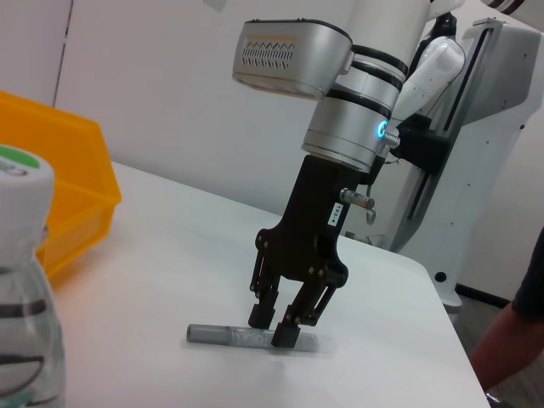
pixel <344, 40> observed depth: 33.6 centimeters.
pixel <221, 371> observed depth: 37.5 centimeters.
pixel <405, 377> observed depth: 44.1 centimeters.
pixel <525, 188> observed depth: 279.5 centimeters.
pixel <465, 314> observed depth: 276.5 centimeters.
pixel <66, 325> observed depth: 37.6 centimeters.
